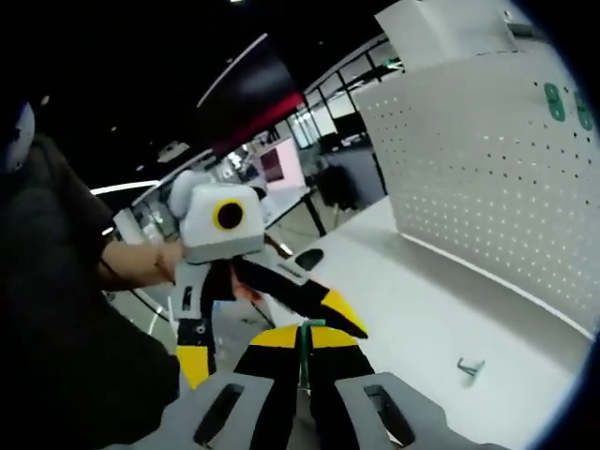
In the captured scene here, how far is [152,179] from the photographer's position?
12.996ft

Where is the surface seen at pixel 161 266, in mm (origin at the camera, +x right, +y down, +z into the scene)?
(-187, 45, 211)

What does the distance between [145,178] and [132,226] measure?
1283 mm

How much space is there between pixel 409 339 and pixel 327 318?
213mm

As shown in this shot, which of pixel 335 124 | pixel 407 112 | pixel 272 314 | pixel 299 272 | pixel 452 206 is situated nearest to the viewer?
pixel 299 272

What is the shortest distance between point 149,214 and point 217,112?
5.003 m

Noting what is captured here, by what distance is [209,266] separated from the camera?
15.7cm

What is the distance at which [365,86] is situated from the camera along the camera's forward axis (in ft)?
10.395

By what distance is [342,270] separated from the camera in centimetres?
48.6

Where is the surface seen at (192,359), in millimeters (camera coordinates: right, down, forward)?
(-64, 74, 84)

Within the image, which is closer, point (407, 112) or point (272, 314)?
point (407, 112)

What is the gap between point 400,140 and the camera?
0.323 metres

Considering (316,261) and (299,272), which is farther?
(316,261)

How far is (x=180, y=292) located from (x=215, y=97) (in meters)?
0.925

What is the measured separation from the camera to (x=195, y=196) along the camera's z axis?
13.8 cm

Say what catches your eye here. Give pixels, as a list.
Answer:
- green hook assembly [306, 352]
- small grey metal hook [468, 368]

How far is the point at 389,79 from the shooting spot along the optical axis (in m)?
0.248

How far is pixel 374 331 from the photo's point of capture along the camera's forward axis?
30.4 centimetres
